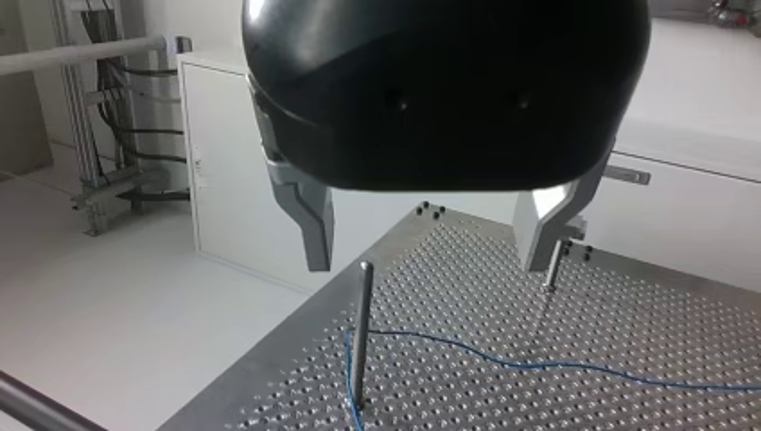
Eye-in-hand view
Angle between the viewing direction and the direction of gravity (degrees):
64 degrees
